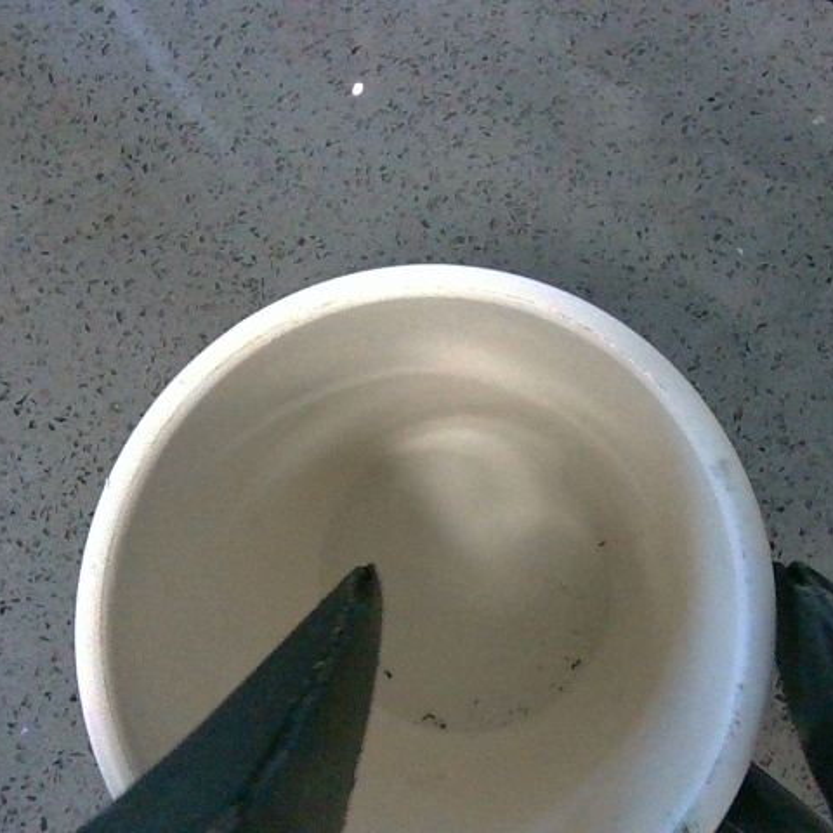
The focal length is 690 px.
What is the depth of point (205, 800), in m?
0.060
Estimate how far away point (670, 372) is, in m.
0.098
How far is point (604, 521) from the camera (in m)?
0.165
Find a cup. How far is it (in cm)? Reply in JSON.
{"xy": [459, 434], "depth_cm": 16.5}
